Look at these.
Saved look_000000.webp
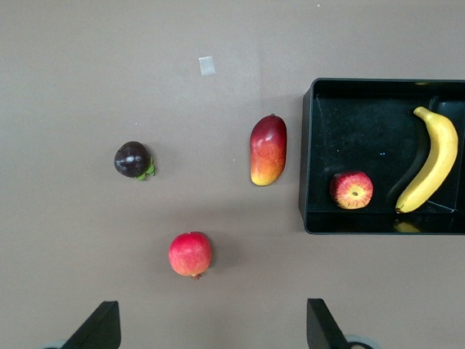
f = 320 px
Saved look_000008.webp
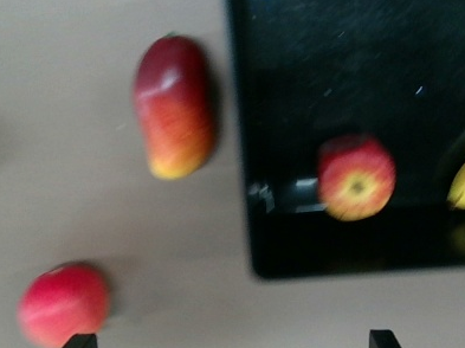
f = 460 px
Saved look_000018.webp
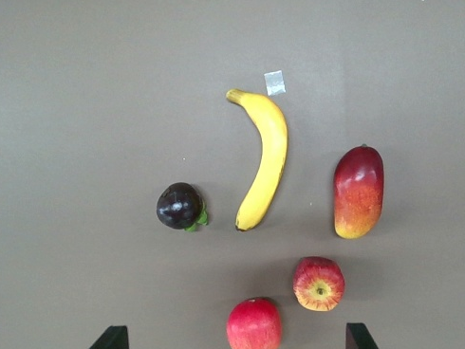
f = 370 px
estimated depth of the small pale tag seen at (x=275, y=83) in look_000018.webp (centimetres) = 50
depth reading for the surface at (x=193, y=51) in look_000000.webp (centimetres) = 56
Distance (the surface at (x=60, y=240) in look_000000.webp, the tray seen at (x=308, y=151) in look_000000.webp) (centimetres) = 50
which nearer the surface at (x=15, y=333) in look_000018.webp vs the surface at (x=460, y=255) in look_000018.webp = surface at (x=460, y=255) in look_000018.webp
